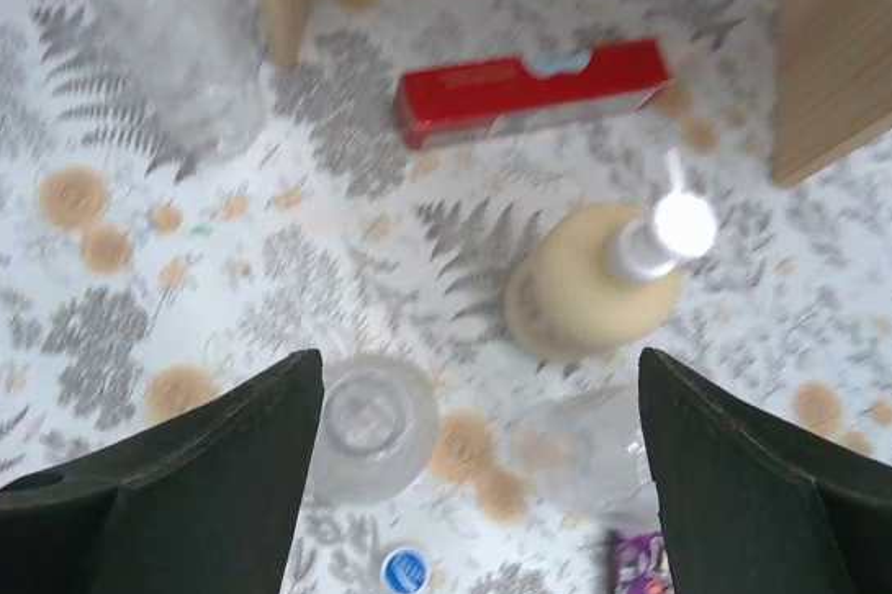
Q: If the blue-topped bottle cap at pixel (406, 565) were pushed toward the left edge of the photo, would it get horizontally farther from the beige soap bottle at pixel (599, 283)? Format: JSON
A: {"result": "yes"}
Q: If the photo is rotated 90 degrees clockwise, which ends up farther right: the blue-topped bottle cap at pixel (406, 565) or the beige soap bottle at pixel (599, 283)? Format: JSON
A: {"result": "the beige soap bottle"}
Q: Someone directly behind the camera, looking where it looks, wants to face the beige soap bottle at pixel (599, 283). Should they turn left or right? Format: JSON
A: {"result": "right"}
